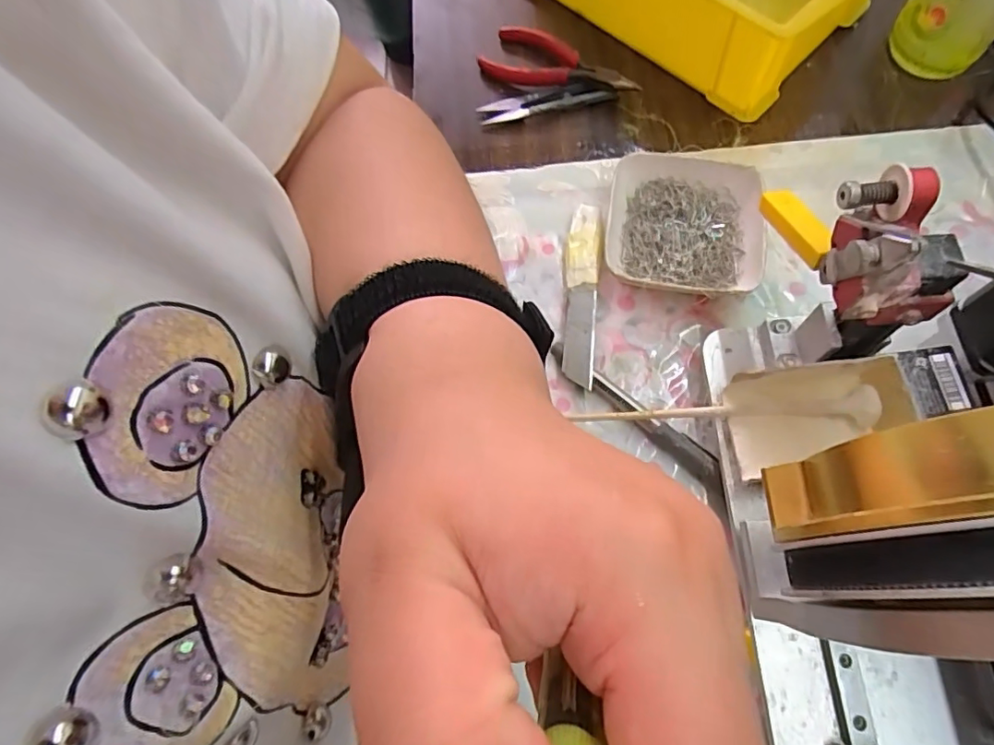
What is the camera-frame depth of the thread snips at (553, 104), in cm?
38.7
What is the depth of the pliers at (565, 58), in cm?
39.2
